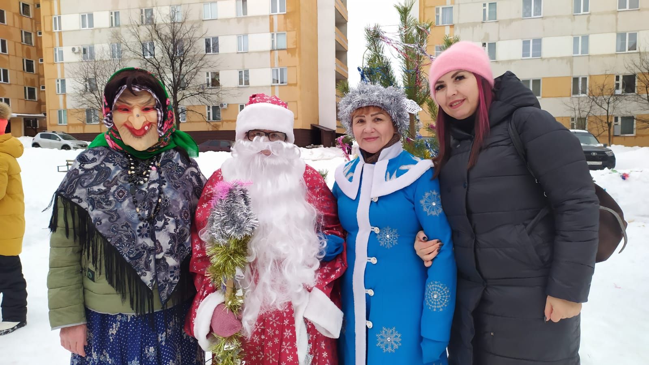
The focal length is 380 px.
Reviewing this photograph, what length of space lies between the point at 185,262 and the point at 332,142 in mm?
24524

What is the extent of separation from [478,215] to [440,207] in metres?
0.22

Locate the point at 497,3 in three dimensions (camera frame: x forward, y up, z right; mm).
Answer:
(22562, 10796, 10405)

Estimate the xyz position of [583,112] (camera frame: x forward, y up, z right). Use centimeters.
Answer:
(2219, 416, 1529)

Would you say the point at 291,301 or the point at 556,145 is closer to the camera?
the point at 556,145

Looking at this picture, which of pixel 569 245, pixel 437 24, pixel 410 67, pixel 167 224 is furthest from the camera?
pixel 437 24

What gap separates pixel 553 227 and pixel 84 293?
95.0 inches

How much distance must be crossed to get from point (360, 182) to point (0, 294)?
5.08 metres

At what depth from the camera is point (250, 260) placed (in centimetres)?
203

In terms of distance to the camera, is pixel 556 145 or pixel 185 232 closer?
pixel 556 145

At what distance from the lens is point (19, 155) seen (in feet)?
13.0

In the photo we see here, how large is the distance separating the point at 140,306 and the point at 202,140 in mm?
24764

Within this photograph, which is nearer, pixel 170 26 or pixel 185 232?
pixel 185 232

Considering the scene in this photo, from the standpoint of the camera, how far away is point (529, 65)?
2256 cm

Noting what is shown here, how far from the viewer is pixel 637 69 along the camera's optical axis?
21.9m

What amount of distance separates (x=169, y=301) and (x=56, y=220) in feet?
2.33

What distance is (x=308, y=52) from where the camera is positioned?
2567 centimetres

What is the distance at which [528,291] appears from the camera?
1.79m

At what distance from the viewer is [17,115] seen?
95.8ft

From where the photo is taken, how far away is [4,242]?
3646mm

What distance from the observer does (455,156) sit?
2.04 metres

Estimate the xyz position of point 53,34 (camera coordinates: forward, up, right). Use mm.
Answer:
(26750, 10543, -19307)

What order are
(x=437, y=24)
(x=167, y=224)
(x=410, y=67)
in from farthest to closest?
(x=437, y=24) → (x=410, y=67) → (x=167, y=224)
